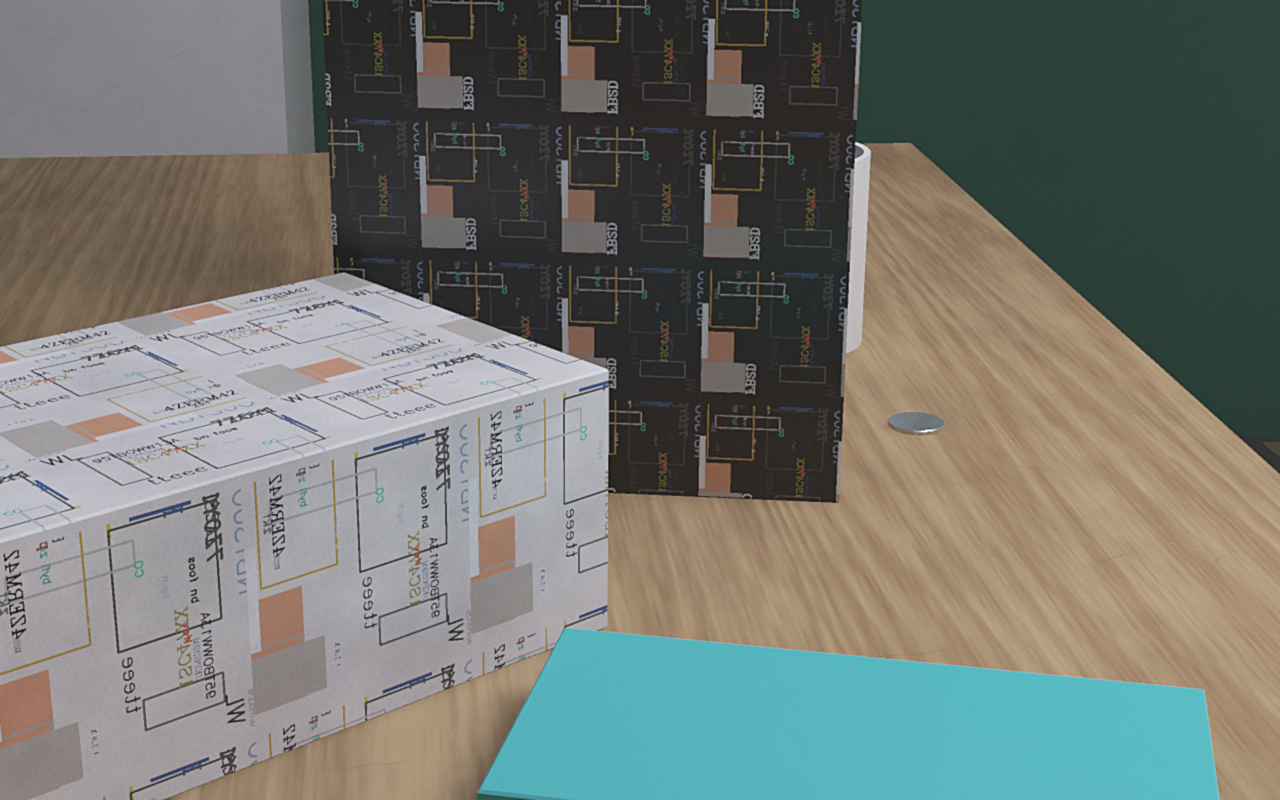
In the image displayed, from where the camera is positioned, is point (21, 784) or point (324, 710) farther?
point (324, 710)

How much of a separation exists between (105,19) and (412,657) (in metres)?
1.540

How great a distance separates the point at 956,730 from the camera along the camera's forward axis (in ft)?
1.881

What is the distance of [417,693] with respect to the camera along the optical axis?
2.082 feet

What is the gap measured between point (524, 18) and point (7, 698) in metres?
0.324

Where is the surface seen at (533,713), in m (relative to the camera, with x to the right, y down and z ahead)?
(-0.031, 0.090, 0.580)

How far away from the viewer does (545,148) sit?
0.755 meters

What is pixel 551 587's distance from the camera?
2.175ft

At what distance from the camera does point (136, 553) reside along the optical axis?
0.551 m

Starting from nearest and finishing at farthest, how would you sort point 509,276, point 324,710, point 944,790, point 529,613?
point 944,790
point 324,710
point 529,613
point 509,276

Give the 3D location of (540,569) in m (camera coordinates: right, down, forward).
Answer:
(-0.032, 0.055, 0.657)

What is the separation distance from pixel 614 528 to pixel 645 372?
62mm

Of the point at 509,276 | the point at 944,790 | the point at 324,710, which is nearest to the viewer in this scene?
the point at 944,790

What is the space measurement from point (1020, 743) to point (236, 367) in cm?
27.3

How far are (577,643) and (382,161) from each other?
0.229 metres

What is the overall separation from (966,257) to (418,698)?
0.582 metres

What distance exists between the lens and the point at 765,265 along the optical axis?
2.500ft

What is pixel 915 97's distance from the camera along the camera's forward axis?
3545 millimetres

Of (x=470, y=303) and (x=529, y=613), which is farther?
(x=470, y=303)

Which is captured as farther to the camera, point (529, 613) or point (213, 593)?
point (529, 613)

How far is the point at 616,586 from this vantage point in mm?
718

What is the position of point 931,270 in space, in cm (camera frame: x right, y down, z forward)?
(15.9, -7.1, 110.5)

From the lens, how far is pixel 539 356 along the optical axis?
2.185ft
